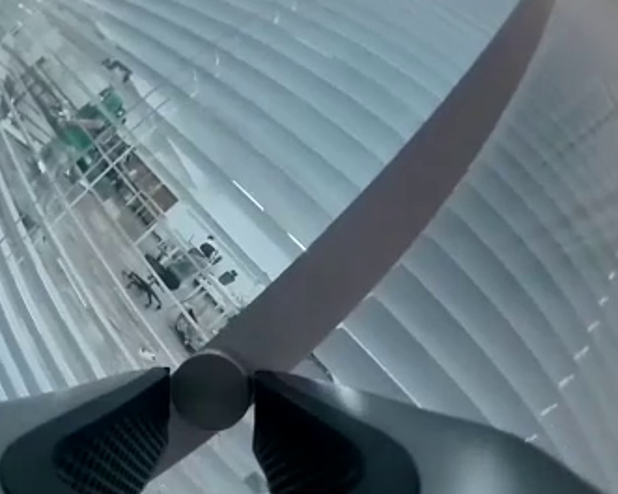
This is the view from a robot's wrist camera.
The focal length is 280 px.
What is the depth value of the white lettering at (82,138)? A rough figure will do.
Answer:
This photo doesn't show any white lettering.
I'm trying to figure out how much farther back point (279,198) is than point (280,466). Any idea? A rough figure will do.
Answer:
Approx. 85 mm
Find the small round knob. Give the pixel, then the depth in mm.
Answer:
(211,384), 104 mm
Estimate how far from the lens point (210,131) is. A rough figure will do.
Answer:
Approx. 184 mm
